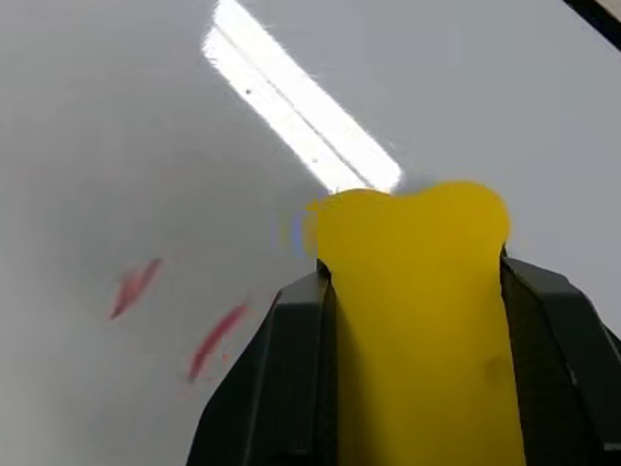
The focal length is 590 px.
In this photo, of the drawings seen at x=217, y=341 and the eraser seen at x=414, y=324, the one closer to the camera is the eraser.
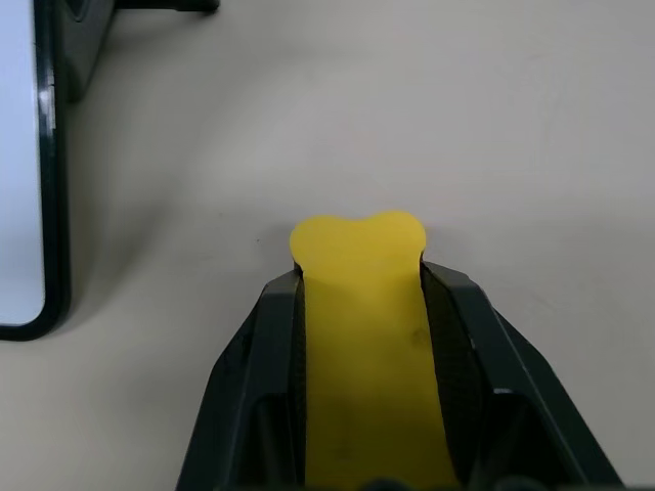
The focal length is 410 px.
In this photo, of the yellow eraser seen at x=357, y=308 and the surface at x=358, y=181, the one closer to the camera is the yellow eraser seen at x=357, y=308.
